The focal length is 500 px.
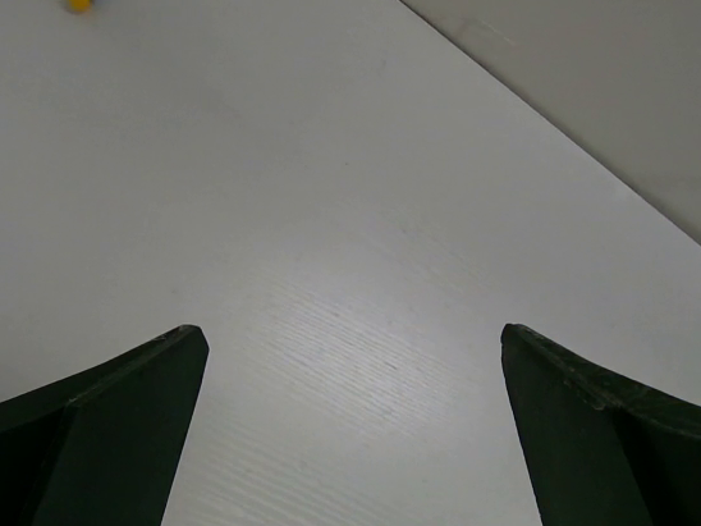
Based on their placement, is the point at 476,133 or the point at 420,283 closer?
the point at 420,283

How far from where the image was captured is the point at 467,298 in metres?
0.375

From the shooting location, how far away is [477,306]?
377mm

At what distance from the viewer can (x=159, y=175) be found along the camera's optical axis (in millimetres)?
308

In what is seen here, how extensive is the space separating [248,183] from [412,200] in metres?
0.121

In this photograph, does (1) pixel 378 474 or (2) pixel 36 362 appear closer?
(2) pixel 36 362

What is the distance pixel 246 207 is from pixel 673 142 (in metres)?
0.357

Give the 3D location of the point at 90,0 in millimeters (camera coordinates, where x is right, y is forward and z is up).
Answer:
(-158, 313, 159)

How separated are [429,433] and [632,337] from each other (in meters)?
0.224

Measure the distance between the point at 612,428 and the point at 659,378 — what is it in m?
0.434

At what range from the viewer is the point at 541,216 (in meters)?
0.420

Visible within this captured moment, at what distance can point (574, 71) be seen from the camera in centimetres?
39.4

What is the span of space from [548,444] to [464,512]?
0.265 meters

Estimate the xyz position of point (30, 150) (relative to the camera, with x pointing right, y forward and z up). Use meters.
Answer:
(-0.178, 0.284, 0.062)

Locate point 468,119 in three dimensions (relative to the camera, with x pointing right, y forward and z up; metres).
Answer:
(0.097, 0.411, 0.117)

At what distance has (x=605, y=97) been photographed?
403mm

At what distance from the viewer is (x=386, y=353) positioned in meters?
0.340

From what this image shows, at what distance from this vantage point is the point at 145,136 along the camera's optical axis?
1.016 feet

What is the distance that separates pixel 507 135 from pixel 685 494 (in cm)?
39.8

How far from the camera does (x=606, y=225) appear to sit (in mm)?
449

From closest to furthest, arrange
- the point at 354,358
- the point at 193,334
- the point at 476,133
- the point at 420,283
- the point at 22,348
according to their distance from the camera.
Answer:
the point at 193,334, the point at 22,348, the point at 354,358, the point at 420,283, the point at 476,133

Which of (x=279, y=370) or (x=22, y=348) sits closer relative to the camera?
(x=22, y=348)

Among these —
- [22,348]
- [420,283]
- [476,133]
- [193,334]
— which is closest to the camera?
[193,334]
